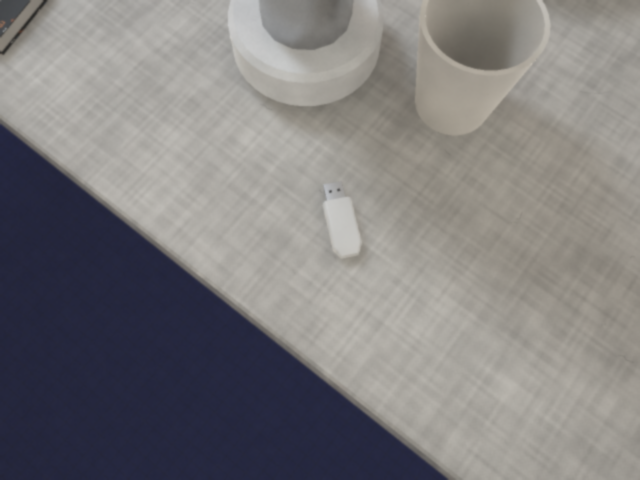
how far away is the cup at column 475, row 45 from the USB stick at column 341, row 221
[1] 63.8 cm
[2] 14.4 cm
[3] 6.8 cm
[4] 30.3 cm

[2] 14.4 cm

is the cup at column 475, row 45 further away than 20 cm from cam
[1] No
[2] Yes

[2] Yes

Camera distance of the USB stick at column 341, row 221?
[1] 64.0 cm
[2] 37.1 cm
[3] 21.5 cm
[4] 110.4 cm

[2] 37.1 cm

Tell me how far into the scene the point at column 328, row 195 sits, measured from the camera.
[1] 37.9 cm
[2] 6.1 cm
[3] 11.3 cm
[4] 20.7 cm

[1] 37.9 cm

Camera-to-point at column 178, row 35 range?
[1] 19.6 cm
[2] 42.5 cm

[2] 42.5 cm

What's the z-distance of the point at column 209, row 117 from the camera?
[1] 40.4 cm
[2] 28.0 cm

[1] 40.4 cm

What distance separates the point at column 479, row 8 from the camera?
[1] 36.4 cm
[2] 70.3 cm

[1] 36.4 cm

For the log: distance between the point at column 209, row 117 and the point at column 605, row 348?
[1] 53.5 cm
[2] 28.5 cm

[2] 28.5 cm

